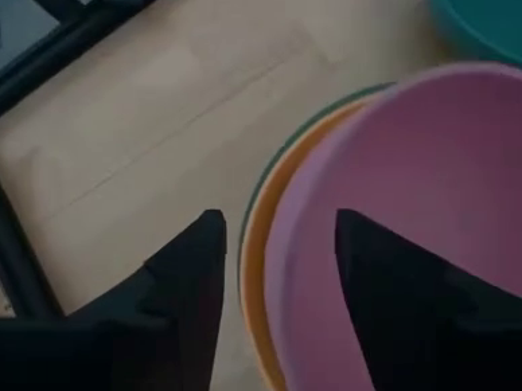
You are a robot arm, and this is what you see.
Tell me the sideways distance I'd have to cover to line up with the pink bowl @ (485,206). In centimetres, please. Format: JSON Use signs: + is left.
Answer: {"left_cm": -9.2}
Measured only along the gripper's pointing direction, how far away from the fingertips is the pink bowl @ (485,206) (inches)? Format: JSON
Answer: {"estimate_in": 2.7}
